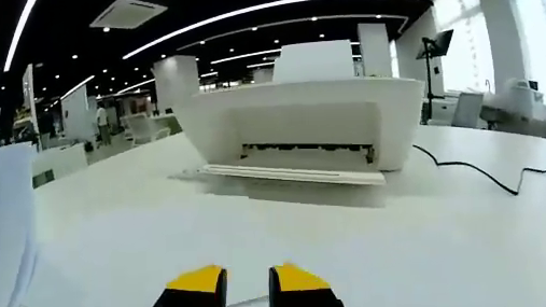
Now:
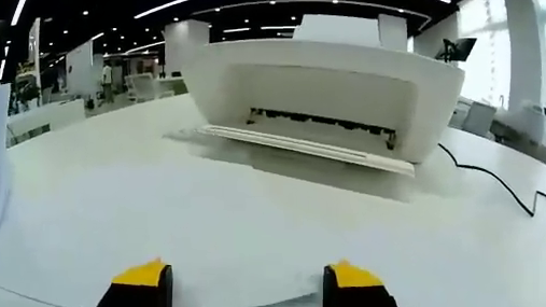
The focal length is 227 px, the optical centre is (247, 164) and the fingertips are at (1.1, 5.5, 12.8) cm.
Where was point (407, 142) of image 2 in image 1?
[381, 155]
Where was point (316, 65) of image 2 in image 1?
[290, 102]
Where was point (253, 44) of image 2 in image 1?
[238, 91]
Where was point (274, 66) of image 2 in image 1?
[256, 107]
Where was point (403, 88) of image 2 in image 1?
[371, 109]
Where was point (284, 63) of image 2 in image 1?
[266, 104]
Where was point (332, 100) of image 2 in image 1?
[312, 128]
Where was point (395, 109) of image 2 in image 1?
[368, 127]
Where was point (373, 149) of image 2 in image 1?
[353, 165]
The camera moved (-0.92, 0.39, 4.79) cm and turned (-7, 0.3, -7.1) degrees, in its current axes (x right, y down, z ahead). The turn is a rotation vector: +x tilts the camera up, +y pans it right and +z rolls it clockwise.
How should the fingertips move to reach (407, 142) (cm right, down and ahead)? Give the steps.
Same point in image 1: (381, 155)
Lens distortion: too large to triangulate
Estimated depth ~ 25.5 cm
Right of the camera ~ 22.0 cm
Down from the camera ~ -3.1 cm
Offset = (right, down, depth) - fingertips = (22.0, -3.1, 25.5) - (1.1, 5.5, 12.8) = (20.9, -8.6, 12.7) cm
Between the fingers? no
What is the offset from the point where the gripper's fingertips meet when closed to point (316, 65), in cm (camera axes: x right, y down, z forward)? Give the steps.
Same point in image 1: (290, 102)
Lens distortion: too large to triangulate
Estimated depth ~ 23.9 cm
Right of the camera ~ 8.0 cm
Down from the camera ~ -11.7 cm
Offset = (right, down, depth) - fingertips = (8.0, -11.7, 23.9) - (1.1, 5.5, 12.8) = (6.9, -17.2, 11.1) cm
Between the fingers? no
